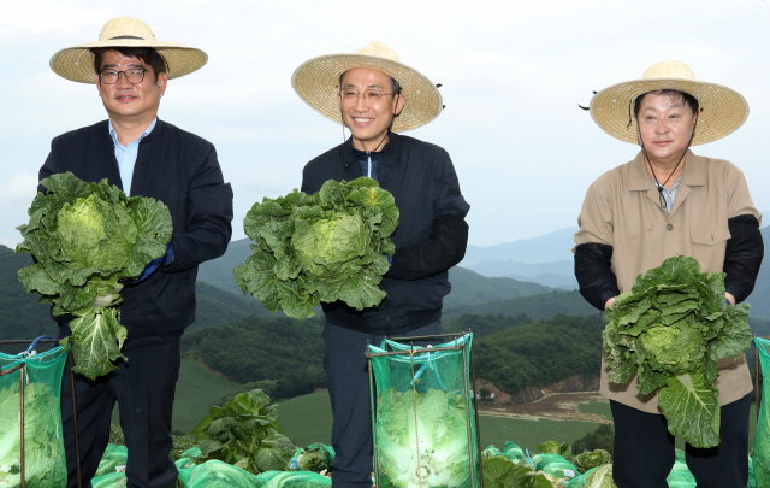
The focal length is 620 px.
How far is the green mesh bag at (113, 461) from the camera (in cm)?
521.1
